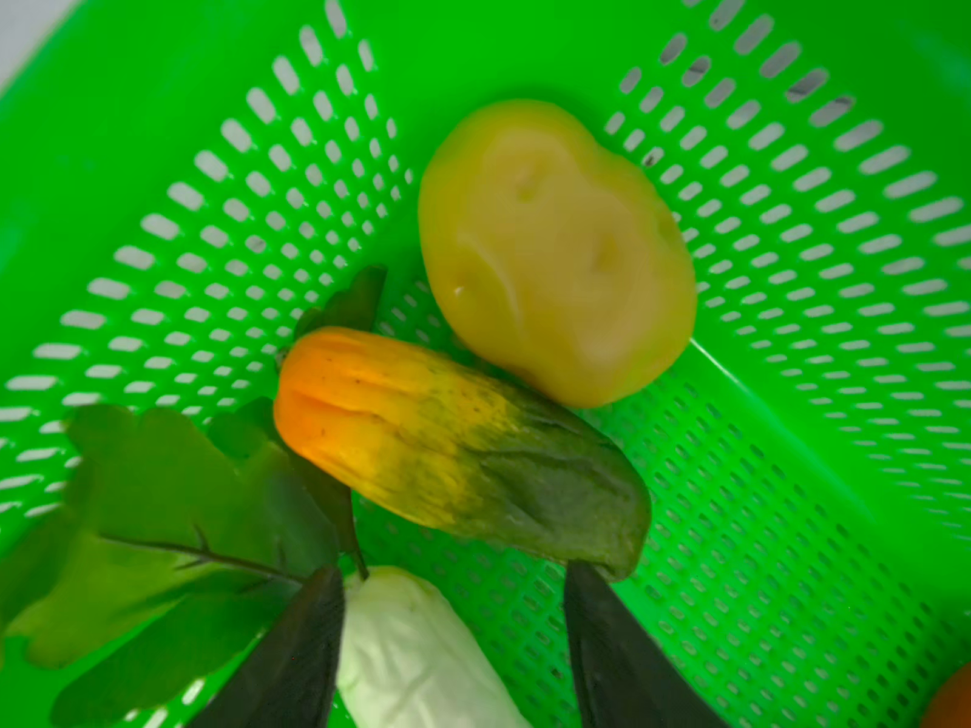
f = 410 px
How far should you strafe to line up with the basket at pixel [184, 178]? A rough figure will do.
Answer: 5 centimetres to the left
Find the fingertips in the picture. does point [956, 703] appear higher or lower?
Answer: lower
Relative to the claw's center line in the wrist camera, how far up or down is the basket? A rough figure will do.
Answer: 8 centimetres up
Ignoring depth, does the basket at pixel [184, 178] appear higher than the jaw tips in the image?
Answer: yes
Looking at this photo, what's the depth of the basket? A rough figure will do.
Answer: 8 centimetres
